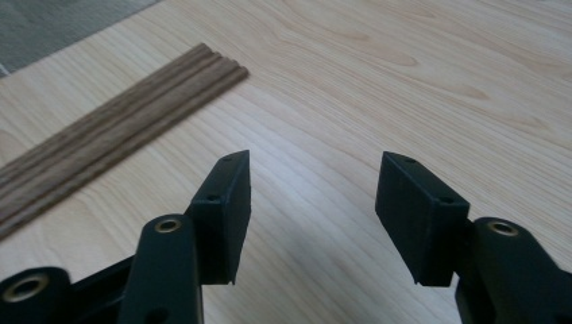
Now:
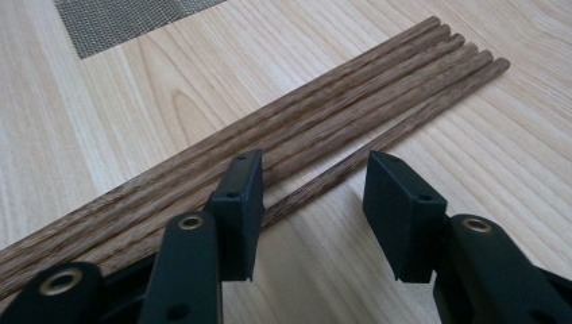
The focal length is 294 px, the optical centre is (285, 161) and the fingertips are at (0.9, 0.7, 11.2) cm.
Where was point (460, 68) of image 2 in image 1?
[213, 75]
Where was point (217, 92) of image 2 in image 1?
[35, 125]
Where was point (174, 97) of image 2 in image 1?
out of view
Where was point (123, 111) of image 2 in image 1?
out of view
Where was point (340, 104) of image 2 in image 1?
[123, 116]
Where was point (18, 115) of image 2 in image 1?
out of view
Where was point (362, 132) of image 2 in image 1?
[136, 132]
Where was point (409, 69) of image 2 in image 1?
[177, 82]
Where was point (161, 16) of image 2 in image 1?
out of view
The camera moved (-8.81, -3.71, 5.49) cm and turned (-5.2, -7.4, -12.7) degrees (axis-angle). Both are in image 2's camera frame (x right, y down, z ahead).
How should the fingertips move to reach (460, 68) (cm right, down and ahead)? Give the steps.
Match in image 1: (213, 75)
Lens distortion: small
Without the rotation = (213, 75) rotated by (5.2, 7.4, 12.7) degrees = (274, 37)
Shift in x = 274 − 460 = -186 px
Pixels from centre = 274 − 285 = -11 px
Depth = (focal length × move right − pixels from centre × move ahead) / shift = (294 × (-8.81) − (-11) × 5.49) / (-186) = (-2590.14 − (-60.39)) / (-186) = -2529.75 / (-186) = 13.6 cm
Right of the camera = (x − centre x) × depth / focal length = (460 − 285) × 13.6 / 294 = 8.1 cm
Down from the camera = (y − centre y) × depth / focal length = (68 − 161) × 13.6 / 294 = -4.3 cm
From the fingertips = (right, down, depth) − fingertips = (8.1, -4.3, 13.6) − (0.9, 0.7, 11.2) = (7.2, -5.0, 2.4) cm
Between the fingers? no
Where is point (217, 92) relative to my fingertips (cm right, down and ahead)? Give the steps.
Match in image 1: (35, 125)
Lens distortion: small
Without the rotation = (35, 125) rotated by (5.2, 7.4, 12.7) degrees = (105, 56)
Shift in x = 105 − 217 = -112 px
Pixels from centre = 105 − 285 = -180 px
Depth = (focal length × move right − pixels from centre × move ahead) / shift = (294 × (-8.81) − (-180) × 5.49) / (-112) = (-2590.14 − (-988.2)) / (-112) = -1601.94 / (-112) = 14.3 cm
Right of the camera = (x − centre x) × depth / focal length = (217 − 285) × 14.3 / 294 = -3.3 cm
Down from the camera = (y − centre y) × depth / focal length = (92 − 161) × 14.3 / 294 = -3.4 cm
From the fingertips = (right, down, depth) − fingertips = (-3.3, -3.4, 14.3) − (0.9, 0.7, 11.2) = (-4.2, -4.1, 3.1) cm
Between the fingers? no
